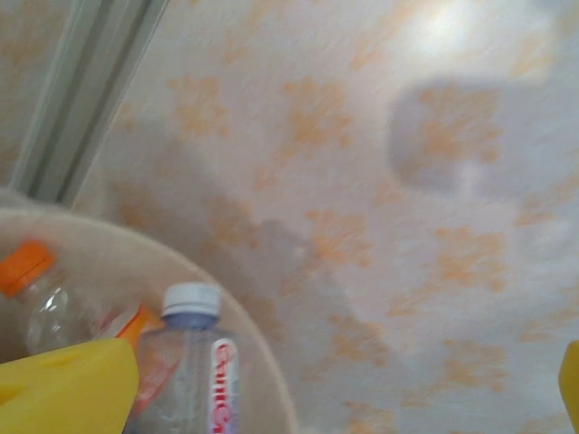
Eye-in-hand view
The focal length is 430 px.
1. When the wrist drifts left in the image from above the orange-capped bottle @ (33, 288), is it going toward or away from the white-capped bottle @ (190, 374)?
Away from.
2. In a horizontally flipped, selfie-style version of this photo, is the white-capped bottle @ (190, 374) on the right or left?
Right.
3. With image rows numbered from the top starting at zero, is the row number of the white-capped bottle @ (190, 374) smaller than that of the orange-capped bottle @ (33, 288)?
No.
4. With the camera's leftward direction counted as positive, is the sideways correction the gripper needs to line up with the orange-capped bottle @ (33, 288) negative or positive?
Positive.
